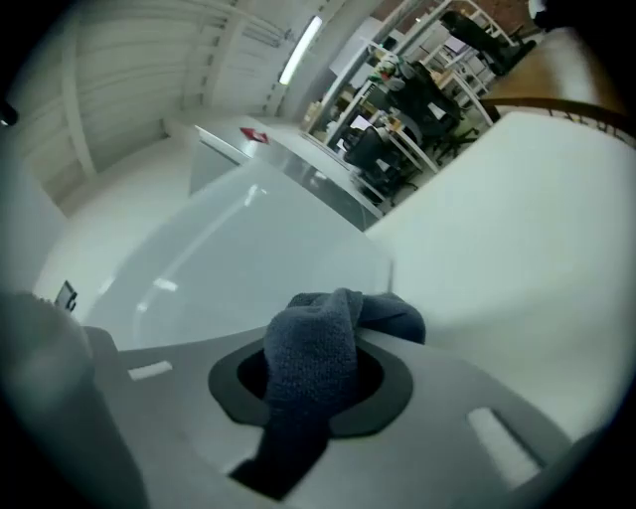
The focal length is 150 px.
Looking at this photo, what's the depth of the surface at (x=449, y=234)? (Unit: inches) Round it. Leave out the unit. 6
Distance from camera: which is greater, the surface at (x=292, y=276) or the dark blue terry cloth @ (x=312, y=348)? surface at (x=292, y=276)
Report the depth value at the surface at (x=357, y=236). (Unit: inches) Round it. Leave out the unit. 8
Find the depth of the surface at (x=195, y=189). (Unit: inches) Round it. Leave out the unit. 23
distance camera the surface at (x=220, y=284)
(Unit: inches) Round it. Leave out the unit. 4
